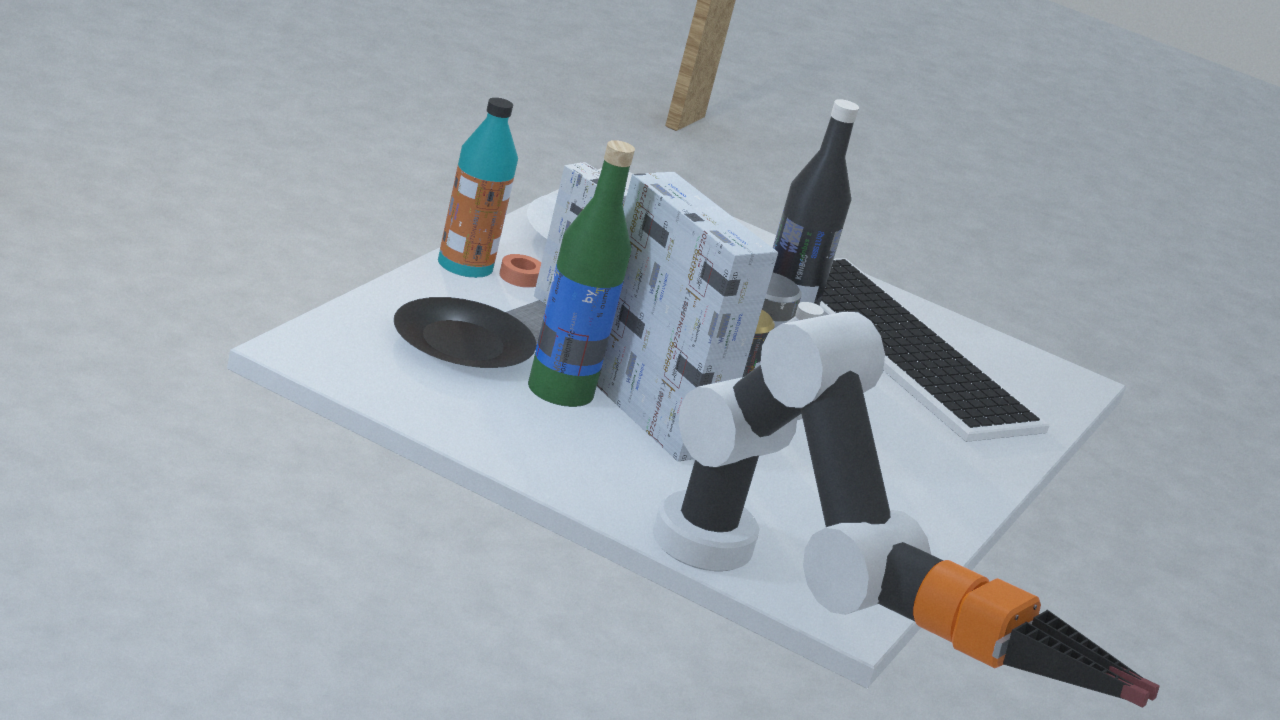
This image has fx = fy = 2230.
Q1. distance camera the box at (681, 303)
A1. approximately 2.39 m

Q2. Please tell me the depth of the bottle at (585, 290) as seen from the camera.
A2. approximately 2.41 m

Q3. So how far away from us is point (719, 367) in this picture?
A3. approximately 2.38 m

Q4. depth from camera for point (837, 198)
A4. approximately 2.68 m

